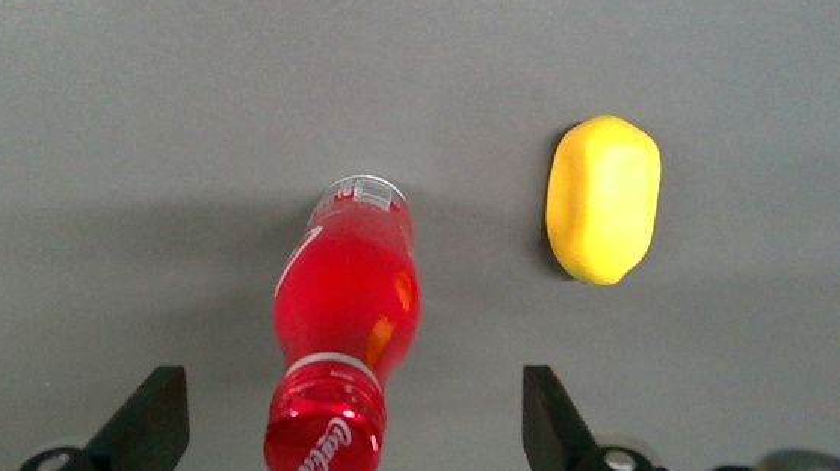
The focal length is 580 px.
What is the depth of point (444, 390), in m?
0.330
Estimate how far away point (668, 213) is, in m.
0.311
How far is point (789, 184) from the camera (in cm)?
31.0
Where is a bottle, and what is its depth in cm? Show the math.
Pixel: (349, 295)
Edges: (277, 333), (411, 342)
Span in the image = sqrt((411 - 277)**2 + (342 - 333)**2) = 134 px
Real span ~ 3.8 cm
Depth = focal length * real span / span in the image = 580 * 3.8 / 134 = 16.4 cm
